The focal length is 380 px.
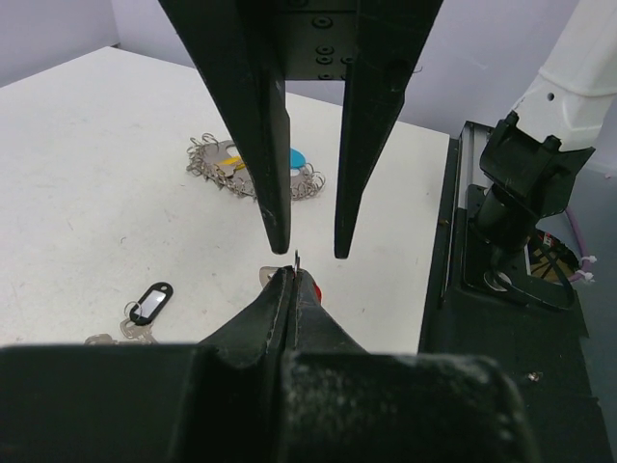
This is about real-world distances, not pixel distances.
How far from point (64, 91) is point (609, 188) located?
0.884 meters

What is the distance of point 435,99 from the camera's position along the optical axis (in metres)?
0.671

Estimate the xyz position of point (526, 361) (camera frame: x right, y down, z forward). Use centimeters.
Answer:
(20.2, 11.5, 34.4)

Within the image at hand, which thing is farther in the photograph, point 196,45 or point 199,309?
point 199,309

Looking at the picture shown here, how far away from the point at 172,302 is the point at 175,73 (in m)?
0.524

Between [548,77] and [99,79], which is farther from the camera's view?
[99,79]

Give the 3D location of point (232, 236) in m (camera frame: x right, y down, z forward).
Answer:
(-0.081, 0.001, 0.419)

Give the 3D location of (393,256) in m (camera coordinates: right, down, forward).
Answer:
(0.097, 0.023, 0.424)

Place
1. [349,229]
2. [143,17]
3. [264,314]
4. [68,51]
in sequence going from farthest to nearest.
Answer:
[143,17]
[68,51]
[349,229]
[264,314]

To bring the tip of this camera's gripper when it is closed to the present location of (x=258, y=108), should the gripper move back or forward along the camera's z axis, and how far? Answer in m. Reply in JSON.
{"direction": "back", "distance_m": 0.031}

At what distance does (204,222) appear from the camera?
0.430 m

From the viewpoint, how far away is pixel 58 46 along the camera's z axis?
0.682 meters

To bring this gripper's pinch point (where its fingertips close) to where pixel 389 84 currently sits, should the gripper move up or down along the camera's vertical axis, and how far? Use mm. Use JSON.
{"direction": "up", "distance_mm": 61}

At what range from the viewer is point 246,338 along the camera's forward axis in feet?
0.268

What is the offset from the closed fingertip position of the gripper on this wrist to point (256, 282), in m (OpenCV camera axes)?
(-0.044, 0.029, 0.228)

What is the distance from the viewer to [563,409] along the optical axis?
315mm

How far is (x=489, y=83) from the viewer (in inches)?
24.63

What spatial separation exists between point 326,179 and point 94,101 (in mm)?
398

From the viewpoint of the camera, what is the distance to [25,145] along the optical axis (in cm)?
49.4

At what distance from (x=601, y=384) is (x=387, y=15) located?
1.285 ft

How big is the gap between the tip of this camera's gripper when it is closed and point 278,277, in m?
0.017

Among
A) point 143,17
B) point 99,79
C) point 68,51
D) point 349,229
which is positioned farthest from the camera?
point 143,17

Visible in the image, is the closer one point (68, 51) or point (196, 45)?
point (196, 45)

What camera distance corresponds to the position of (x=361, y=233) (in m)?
0.444

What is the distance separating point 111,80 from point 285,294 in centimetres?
69.9

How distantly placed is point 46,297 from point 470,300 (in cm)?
40.8

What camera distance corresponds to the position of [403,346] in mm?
343
